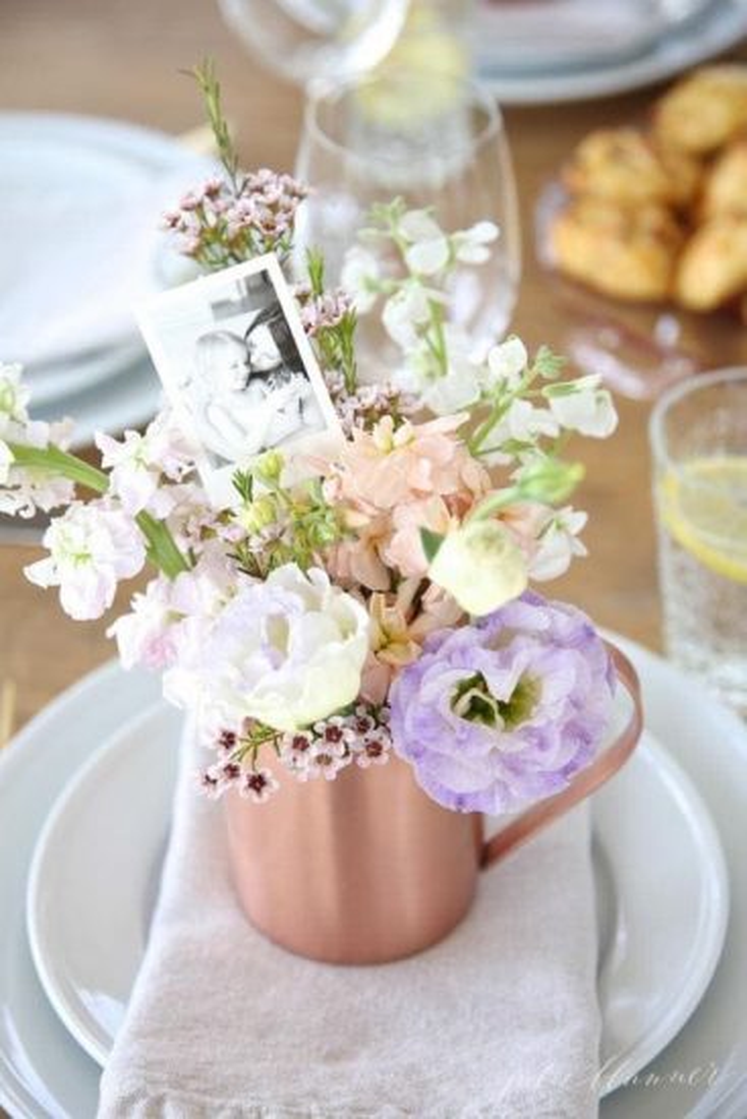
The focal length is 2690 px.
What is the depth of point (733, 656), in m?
1.01
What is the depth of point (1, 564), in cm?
106.0
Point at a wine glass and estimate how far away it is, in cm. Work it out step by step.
Position in the image: (420, 171)
Endpoints: (345, 84), (509, 322)
Span in the image = √((509 - 345)² + (322 - 84)²) = 289 px
Actual span ≈ 11.7 cm
Distance = focal length · actual span / span in the image = 2690 · 11.7 / 289 = 108.9 cm
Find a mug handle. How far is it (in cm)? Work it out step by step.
Position in the image: (581, 780)
Endpoints: (485, 867), (640, 684)
Span in the image = √((640 - 485)² + (867 - 684)²) = 240 px
Actual span ≈ 7.4 cm
Distance = focal length · actual span / span in the image = 2690 · 7.4 / 240 = 82.9 cm
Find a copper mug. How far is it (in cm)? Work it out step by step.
Position in the image: (383, 855)
Endpoints: (241, 900), (640, 733)
Span in the image = √((640 - 241)² + (900 - 733)²) = 433 px
Actual span ≈ 13.3 cm
Distance = focal length · actual span / span in the image = 2690 · 13.3 / 433 = 82.6 cm
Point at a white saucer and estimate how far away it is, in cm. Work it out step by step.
Position in the image: (127, 869)
Endpoints: (29, 881), (725, 906)
Span in the image = √((725 - 29)² + (906 - 881)²) = 696 px
Actual span ≈ 22.6 cm
Distance = focal length · actual span / span in the image = 2690 · 22.6 / 696 = 87.3 cm
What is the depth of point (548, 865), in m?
0.87
